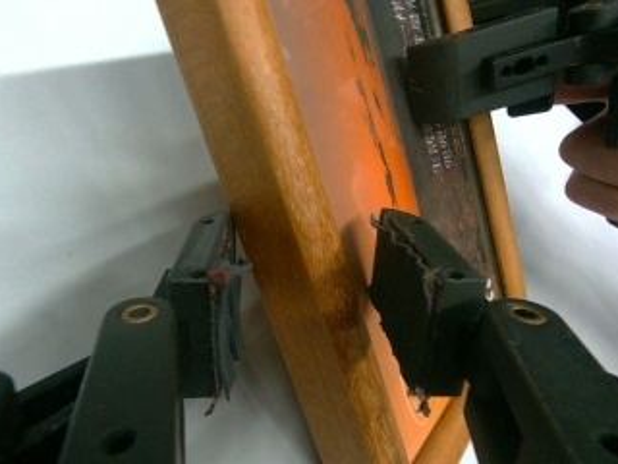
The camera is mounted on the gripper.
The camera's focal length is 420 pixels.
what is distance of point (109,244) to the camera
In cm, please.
around 12.8 cm
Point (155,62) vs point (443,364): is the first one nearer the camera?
no
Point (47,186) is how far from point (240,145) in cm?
around 8.2 cm
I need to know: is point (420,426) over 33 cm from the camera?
no
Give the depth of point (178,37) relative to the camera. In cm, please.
around 8.3 cm
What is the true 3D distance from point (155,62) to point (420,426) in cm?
around 17.6 cm
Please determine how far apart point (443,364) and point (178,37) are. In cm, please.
around 8.3 cm
